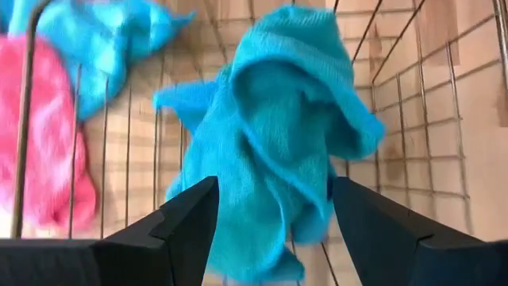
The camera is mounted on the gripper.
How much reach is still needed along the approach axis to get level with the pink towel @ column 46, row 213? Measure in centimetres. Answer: I'd say 12.2 cm.
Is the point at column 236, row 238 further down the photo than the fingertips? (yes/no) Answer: Yes.
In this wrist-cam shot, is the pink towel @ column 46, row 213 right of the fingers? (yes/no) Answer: No.
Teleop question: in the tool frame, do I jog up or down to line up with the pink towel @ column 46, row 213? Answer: Shift down.
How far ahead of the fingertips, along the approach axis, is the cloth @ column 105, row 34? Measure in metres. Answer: About 0.210 m, forward only.
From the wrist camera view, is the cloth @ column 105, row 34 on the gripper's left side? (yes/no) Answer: Yes.
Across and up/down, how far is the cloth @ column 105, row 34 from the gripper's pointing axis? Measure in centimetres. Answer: Move 17.8 cm to the left and 7.4 cm up.
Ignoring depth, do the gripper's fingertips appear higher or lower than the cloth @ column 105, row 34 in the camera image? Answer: In the camera image, the gripper's fingertips appear lower than the cloth @ column 105, row 34.
